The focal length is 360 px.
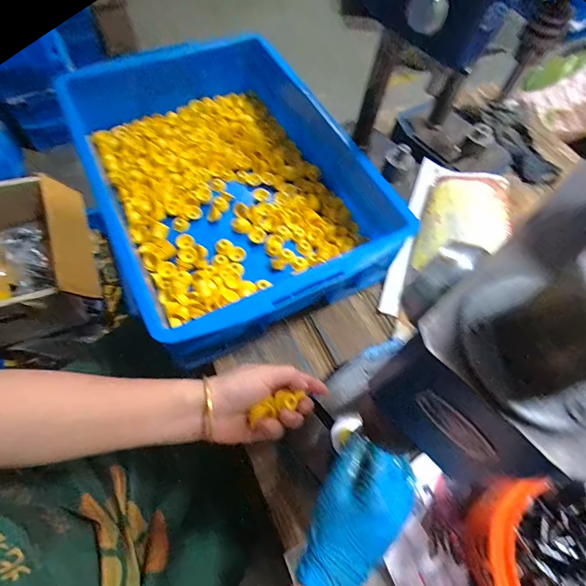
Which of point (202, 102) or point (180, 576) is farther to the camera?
point (202, 102)

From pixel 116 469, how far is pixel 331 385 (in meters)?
0.261

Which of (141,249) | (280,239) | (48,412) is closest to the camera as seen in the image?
(48,412)

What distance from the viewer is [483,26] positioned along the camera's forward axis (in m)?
0.390

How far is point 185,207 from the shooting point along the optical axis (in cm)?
57.7

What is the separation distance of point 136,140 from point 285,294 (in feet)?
1.401

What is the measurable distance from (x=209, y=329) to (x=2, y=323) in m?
0.610

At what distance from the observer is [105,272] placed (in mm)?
1027

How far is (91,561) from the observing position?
1.064 feet

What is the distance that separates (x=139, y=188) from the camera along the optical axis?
58.5cm

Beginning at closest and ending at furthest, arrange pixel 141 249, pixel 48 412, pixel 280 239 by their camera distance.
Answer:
1. pixel 48 412
2. pixel 141 249
3. pixel 280 239

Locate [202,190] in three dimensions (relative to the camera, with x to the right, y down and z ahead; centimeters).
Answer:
(-14.7, -16.6, 59.3)

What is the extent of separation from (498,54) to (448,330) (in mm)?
543

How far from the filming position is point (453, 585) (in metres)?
0.382

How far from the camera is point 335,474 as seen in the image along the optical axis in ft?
1.110

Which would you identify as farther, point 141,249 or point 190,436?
point 141,249

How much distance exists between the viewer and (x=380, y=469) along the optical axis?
32.6 centimetres

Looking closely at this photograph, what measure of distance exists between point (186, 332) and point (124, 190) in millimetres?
305

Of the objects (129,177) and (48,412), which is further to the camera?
(129,177)

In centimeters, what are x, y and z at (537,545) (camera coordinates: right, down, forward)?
(22.3, 23.1, 33.3)

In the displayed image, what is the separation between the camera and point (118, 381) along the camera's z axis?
335 mm

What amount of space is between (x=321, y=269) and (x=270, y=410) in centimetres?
17.0

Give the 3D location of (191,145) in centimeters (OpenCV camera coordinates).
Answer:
(-17.8, -25.8, 63.7)
